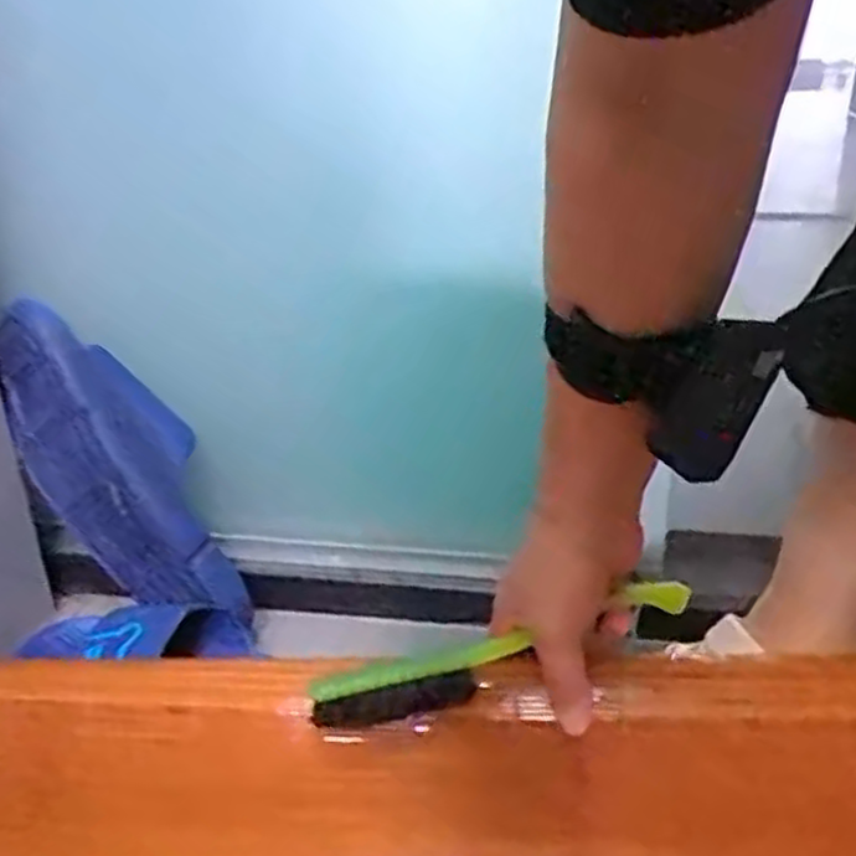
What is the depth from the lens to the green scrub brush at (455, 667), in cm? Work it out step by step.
Edge pixels: (312, 713), (691, 599)
Actual span across the line of sight ≈ 20.8 cm
Apparent span = sqrt((691 - 312)^2 + (713 - 599)^2) = 396 px
Focal length ≈ 910 px
Depth = focal length * actual span / apparent span = 910 * 20.8 / 396 = 47.8 cm
